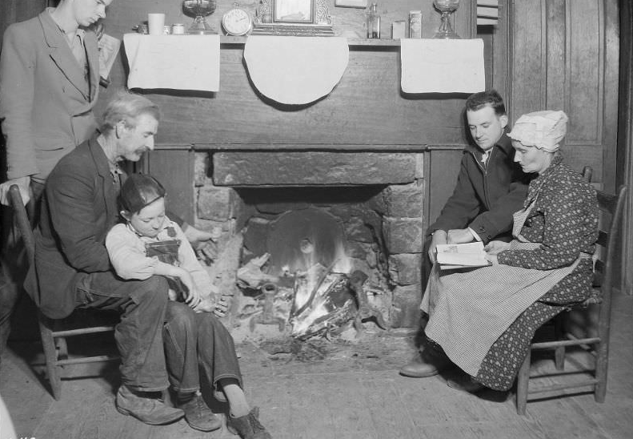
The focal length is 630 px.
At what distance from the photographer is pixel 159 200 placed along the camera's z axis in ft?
9.19

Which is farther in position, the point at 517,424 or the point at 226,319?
the point at 226,319

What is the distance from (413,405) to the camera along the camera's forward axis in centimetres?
299

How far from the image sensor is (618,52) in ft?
12.8

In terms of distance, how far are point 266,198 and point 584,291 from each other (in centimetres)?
200

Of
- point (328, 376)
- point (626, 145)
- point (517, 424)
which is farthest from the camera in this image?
point (626, 145)

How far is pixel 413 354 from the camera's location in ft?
11.9

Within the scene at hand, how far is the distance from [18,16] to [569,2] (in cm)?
323

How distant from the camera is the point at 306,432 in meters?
2.75

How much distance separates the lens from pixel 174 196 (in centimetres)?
350

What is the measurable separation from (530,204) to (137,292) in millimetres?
1835

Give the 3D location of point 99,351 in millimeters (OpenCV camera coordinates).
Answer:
(-1222, 742, 3573)

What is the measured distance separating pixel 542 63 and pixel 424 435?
235 cm

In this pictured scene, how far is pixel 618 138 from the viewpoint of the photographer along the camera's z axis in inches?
157

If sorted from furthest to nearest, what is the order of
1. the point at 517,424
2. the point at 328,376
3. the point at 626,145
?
the point at 626,145 → the point at 328,376 → the point at 517,424

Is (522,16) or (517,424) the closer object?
(517,424)

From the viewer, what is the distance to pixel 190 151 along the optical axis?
346 cm

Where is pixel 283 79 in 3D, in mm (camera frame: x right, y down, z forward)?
(-173, -736, 3338)

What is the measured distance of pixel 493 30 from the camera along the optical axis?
12.5 ft

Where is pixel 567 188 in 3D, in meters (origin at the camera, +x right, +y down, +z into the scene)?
(1.11, -0.14, 2.81)

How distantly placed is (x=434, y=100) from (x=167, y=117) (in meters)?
1.46

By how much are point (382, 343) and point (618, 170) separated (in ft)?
6.14

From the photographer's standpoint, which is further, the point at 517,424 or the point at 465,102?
the point at 465,102
